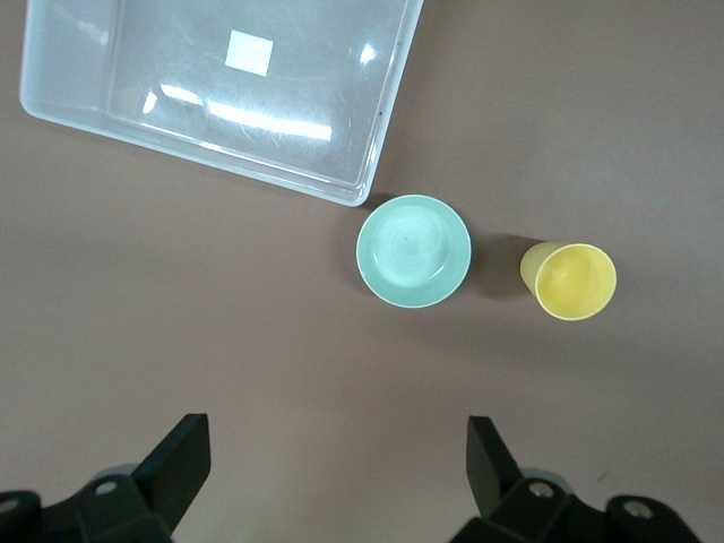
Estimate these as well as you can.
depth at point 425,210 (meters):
0.491
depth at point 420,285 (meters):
0.509
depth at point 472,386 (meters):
0.537
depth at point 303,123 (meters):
0.474
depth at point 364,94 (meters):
0.466
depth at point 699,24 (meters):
0.443
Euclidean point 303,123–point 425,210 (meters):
0.164
